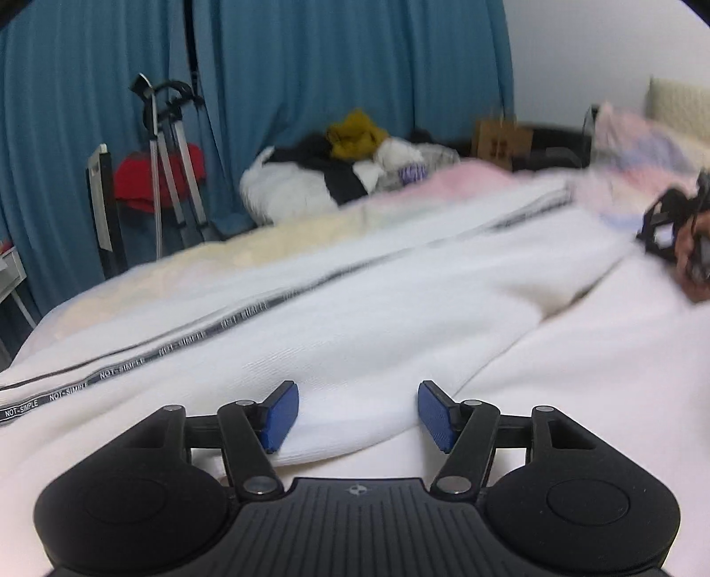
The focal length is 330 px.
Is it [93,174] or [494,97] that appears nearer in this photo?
[93,174]

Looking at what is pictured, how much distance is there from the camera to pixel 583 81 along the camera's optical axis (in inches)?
46.88

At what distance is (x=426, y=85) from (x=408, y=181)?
87.8cm

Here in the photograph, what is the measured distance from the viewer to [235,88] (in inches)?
45.65

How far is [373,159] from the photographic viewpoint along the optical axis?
3.636 feet

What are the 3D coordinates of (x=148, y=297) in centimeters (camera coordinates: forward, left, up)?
(33.6, 24.2, 1.4)

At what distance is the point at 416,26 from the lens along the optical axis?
1.264 m

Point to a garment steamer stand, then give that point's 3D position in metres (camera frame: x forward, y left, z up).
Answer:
(164,147), at (1.026, 0.742, 0.634)

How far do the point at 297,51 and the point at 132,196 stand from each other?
0.982 meters

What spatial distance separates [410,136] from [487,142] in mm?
521

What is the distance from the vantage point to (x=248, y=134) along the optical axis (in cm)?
128.2

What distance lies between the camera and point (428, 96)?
1492 millimetres

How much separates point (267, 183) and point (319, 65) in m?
0.741

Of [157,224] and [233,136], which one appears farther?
[233,136]

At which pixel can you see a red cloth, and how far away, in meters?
(147, 178), 1.078 meters

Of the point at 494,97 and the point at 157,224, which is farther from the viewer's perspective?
the point at 494,97

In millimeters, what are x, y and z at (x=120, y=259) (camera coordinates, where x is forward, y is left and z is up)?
(892, 778, 167)

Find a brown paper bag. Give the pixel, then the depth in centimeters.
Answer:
(502, 138), 147.1 centimeters

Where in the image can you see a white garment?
(355, 311)

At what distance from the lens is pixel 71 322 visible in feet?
0.974

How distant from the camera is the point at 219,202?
4.495 feet
